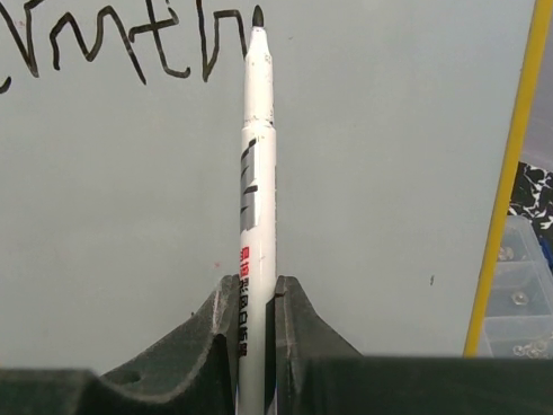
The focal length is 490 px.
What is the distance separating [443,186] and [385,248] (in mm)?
39

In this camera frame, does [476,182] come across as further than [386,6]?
Yes

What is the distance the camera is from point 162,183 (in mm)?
217

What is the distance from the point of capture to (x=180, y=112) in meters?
0.200

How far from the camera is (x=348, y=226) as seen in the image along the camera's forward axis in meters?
0.220

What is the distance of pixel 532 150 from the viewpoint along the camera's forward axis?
535 mm

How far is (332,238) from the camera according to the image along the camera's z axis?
0.738ft

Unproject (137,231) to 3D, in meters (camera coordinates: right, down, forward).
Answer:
(-0.065, 0.012, 0.231)

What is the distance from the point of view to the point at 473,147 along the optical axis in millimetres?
197

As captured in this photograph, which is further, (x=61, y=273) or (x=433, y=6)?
(x=61, y=273)

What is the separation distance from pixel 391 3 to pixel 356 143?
0.054 metres

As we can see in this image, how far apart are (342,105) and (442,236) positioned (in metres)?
0.076

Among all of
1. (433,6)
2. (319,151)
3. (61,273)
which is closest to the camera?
(433,6)

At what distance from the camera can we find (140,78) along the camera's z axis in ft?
0.638

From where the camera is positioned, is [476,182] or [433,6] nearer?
[433,6]

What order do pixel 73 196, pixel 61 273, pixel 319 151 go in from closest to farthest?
1. pixel 319 151
2. pixel 73 196
3. pixel 61 273

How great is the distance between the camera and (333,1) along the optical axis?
0.175 metres

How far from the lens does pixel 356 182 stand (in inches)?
8.24

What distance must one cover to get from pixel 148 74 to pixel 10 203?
0.095 m

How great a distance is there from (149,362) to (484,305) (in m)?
0.202

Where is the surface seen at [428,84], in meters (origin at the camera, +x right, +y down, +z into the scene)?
(0.058, -0.047, 0.186)

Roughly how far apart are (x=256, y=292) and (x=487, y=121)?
0.397 ft

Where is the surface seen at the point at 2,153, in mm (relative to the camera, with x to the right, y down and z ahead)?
(-120, -23, 215)
